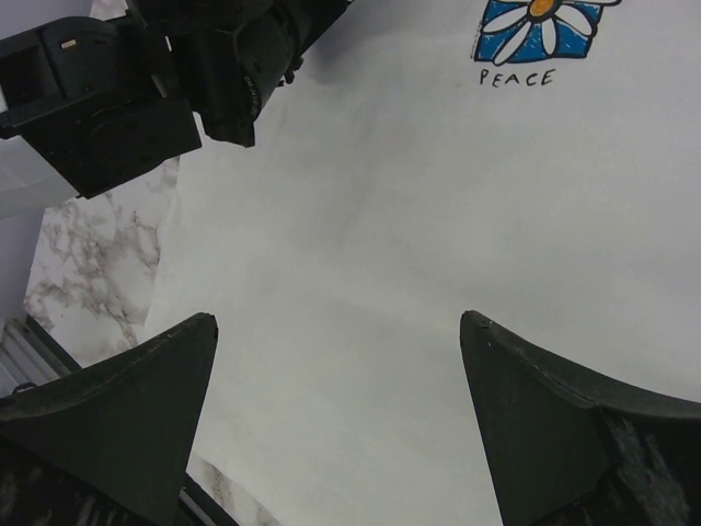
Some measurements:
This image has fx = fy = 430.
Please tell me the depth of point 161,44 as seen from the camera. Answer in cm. approx. 21 centimetres
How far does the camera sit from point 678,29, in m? approx. 0.23 metres
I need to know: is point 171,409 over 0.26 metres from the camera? no
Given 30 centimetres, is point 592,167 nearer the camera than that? yes
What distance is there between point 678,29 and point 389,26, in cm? approx. 19 centimetres
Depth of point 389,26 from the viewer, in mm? approx. 338 millimetres
